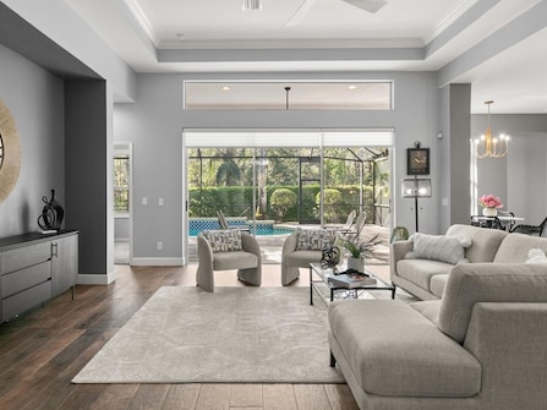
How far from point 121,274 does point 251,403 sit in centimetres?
429

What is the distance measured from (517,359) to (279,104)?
5670 mm

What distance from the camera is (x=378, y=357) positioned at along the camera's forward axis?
206cm

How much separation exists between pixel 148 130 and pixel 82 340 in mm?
4137

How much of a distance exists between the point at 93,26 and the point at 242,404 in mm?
4464

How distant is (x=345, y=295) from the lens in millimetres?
4186

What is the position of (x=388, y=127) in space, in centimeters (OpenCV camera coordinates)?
(187, -126, 715)

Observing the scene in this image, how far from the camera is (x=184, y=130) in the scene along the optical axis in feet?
22.9

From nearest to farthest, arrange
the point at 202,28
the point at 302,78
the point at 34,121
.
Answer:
the point at 34,121
the point at 202,28
the point at 302,78

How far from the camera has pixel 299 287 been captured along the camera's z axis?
5.51m

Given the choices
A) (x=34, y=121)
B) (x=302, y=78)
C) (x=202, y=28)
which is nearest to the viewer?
(x=34, y=121)

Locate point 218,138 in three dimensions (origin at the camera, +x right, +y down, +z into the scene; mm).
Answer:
(-917, -1097, 7137)

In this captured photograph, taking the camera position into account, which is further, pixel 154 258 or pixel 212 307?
pixel 154 258

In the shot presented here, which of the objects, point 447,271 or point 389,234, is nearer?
point 447,271

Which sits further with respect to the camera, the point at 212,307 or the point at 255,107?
the point at 255,107

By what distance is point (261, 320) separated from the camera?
4.13m

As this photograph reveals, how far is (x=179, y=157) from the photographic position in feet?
22.9

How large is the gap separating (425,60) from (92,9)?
4.66 m

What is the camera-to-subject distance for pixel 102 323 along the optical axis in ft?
13.3

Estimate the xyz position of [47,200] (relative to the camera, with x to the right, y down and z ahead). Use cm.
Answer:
(-274, -6, 515)

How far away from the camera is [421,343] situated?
2130mm

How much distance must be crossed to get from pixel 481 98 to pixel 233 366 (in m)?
7.07

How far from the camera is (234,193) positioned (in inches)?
288
